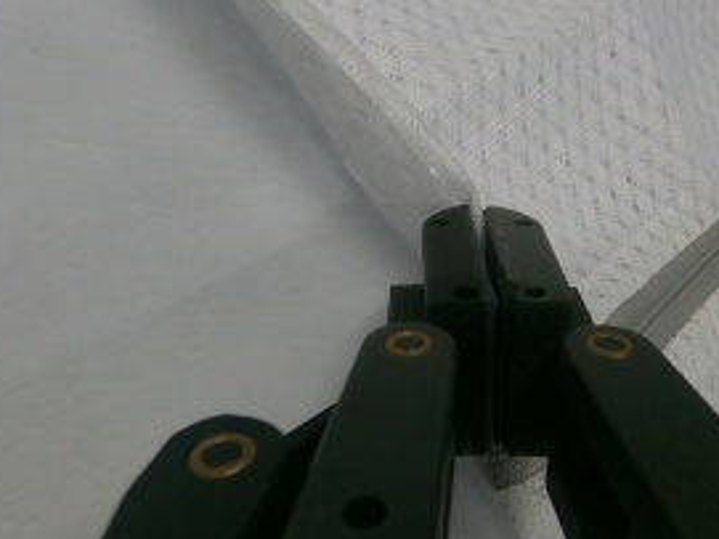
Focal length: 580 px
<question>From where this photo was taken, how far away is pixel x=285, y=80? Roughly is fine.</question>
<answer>113 mm</answer>
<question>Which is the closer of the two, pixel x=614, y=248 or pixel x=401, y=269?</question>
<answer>pixel x=401, y=269</answer>
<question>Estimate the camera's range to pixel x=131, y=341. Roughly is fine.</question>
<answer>105 mm</answer>
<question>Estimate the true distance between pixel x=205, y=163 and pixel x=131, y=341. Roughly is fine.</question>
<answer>37 mm</answer>
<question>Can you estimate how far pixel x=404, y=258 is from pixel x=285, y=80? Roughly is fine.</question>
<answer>41 mm</answer>
